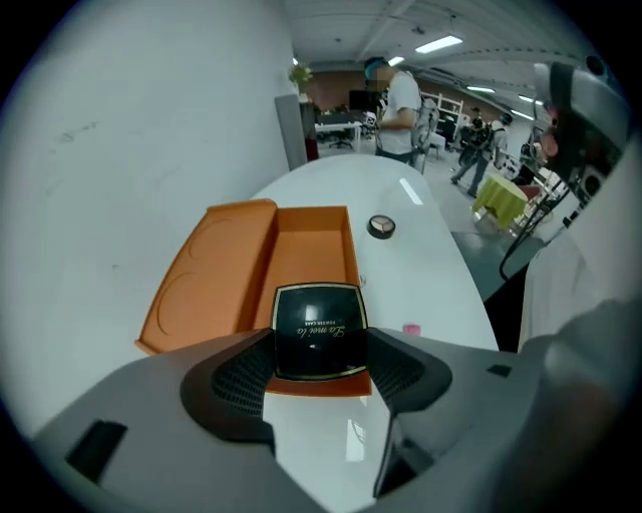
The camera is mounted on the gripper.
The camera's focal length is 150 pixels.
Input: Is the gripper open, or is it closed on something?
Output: The gripper is closed on an object held between its fingers.
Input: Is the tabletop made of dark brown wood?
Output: No, it's white.
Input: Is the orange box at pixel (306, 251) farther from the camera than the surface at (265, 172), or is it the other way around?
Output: surface at (265, 172)
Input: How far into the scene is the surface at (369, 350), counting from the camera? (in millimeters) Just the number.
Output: 81
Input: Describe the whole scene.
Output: A gripper holds a dark, shiny, square item with gold trim over an open orange box on a white table. A small round dark item and a little pink object also sit on the table. Behind it is a bright room with several people, desks and a small table with a yellow-green cover.
